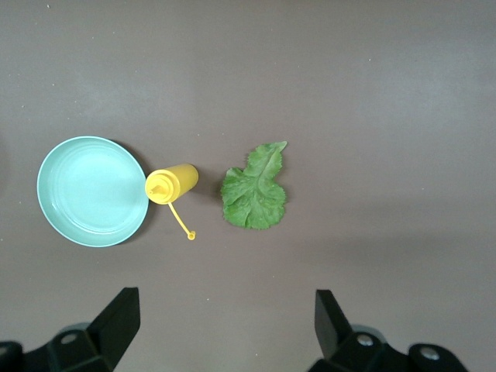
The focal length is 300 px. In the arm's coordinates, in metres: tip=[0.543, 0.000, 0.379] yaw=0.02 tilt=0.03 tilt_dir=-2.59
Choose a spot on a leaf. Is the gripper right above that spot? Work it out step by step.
Leaf: pixel (253, 199)
Going straight down, the gripper lands at: (248, 192)
Error right in the picture ~ 0.010 m
Error up in the picture ~ -0.012 m
Picture right, in the arm's axes = (cos(yaw), sin(yaw)) = (cos(0.02), sin(0.02)) = (1.000, 0.020)
Picture up, in the arm's axes = (-sin(yaw), cos(yaw)) = (-0.020, 1.000)
Move = error right * picture right + error up * picture up = 0.010 * (1.000, 0.020) + (-0.012) * (-0.020, 1.000) = (0.010, -0.012) m
New position = tip + move = (0.543, 0.000) + (0.010, -0.012) = (0.553, -0.012) m
Length of the move = sqrt(0.010**2 + (-0.012)**2) = 0.016 m
Lined up (within 0.02 m)? 0.016 < 0.02, so yes
